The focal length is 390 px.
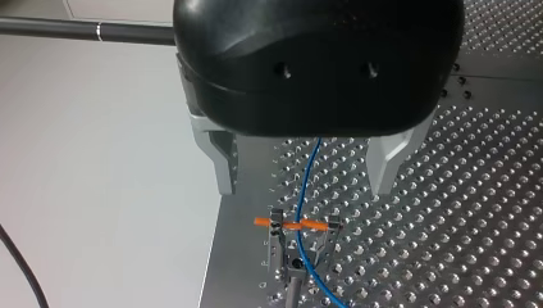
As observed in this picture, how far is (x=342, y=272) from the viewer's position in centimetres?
33.7

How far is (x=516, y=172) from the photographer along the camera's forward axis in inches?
16.43

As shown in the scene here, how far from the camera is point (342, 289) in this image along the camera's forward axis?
328 mm

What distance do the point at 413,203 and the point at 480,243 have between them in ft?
0.226

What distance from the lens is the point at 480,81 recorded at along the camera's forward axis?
521 mm

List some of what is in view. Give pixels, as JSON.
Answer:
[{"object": "orange-tipped clip", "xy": [301, 226]}]

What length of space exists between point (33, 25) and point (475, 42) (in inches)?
27.34

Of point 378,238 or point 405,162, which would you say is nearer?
point 378,238

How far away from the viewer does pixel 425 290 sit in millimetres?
328

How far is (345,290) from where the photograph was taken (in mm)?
326

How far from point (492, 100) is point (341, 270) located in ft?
1.045

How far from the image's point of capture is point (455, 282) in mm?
334

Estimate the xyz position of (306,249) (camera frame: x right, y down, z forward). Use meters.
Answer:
(0.028, 0.075, 0.350)

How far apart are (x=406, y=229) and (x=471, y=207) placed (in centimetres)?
7.5

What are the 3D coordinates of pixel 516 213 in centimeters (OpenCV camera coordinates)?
(23.6, 4.6, 38.2)

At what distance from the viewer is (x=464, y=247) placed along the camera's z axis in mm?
357

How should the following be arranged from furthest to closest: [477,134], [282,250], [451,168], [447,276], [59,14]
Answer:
[59,14] → [477,134] → [451,168] → [447,276] → [282,250]

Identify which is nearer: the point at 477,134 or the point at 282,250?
the point at 282,250
